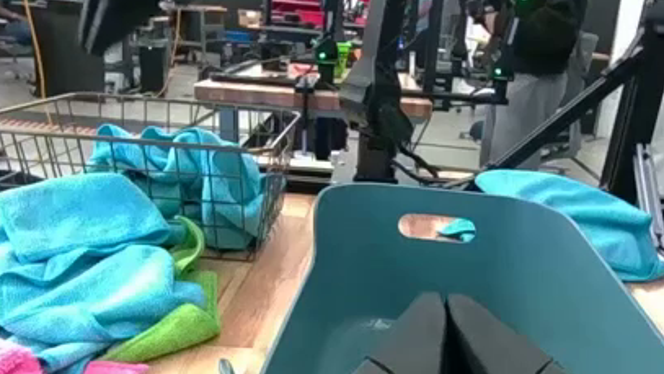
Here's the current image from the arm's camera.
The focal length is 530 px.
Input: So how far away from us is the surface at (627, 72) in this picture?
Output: Depth: 69.0 centimeters.
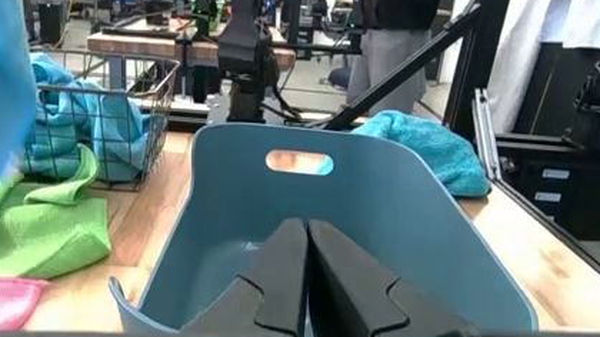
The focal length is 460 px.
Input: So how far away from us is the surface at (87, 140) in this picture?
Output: Depth: 51.5 centimeters.
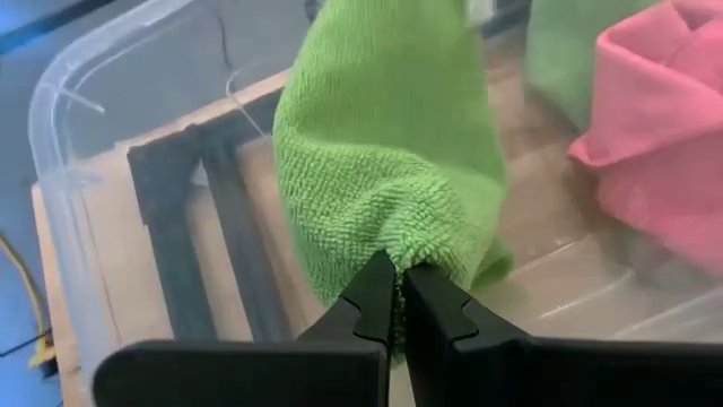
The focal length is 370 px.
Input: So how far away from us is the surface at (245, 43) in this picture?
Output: Depth: 31.1 centimeters.
